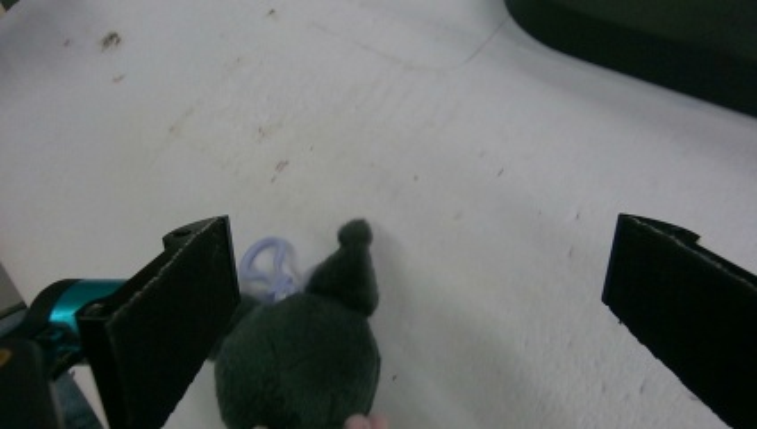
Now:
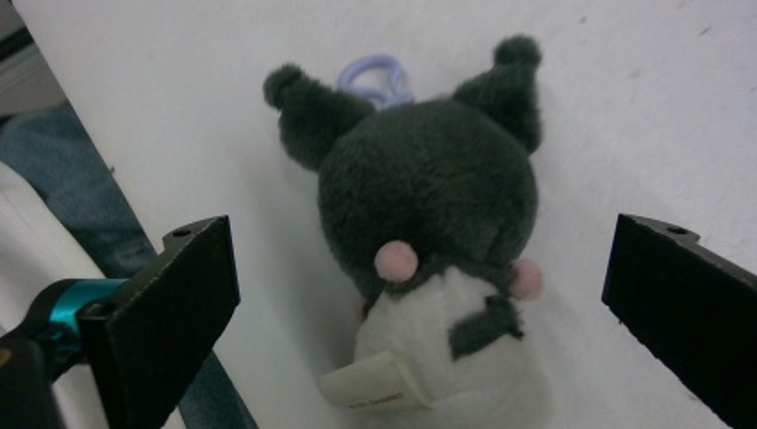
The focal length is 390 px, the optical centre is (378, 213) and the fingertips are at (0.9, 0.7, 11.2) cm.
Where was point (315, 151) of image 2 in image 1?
[211, 349]
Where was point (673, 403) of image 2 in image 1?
out of view
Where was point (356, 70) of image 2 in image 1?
[252, 254]
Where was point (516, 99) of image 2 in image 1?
[352, 276]
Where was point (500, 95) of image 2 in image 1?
[340, 275]
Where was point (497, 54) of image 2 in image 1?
[339, 237]
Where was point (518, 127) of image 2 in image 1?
[356, 299]
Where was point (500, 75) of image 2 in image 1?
[340, 258]
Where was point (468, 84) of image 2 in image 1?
[319, 268]
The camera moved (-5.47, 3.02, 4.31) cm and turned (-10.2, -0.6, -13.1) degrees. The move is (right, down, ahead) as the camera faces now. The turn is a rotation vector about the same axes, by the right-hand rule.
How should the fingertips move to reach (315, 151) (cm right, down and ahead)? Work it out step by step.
Match in image 1: (211, 349)
Lens distortion: small
Corrected for the turn = (211, 349) rotated by (10.2, 0.6, 13.1) degrees = (204, 237)
Disparity in x = 204 - 315 = -111 px
Pixels from centre = 204 - 378 = -174 px
Depth = (focal length × move right - pixels from centre × move ahead) / disparity = (390 × (-5.47) - (-174) × 4.31) / (-111) = (-2133.3 - (-749.94)) / (-111) = -1383.36 / (-111) = 12.5 cm
Right of the camera = (x - centre x) × depth / focal length = (315 - 378) × 12.5 / 390 = -2.0 cm
Down from the camera = (y - centre y) × depth / focal length = (151 - 213) × 12.5 / 390 = -2.0 cm
Offset = (right, down, depth) - fingertips = (-2.0, -2.0, 12.5) - (0.9, 0.7, 11.2) = (-2.9, -2.7, 1.3) cm
If I closed now, would that point be between the fingertips? no
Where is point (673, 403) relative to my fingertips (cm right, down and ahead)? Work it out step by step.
Match in image 1: out of view, so can't triangulate
Estimated depth ≈ 11.8 cm
Right of the camera ≈ 9.1 cm
Down from the camera ≈ 5.8 cm
Offset = (right, down, depth) - fingertips = (9.1, 5.8, 11.8) - (0.9, 0.7, 11.2) = (8.2, 5.1, 0.6) cm
If I closed now, would that point be between the fingertips? no
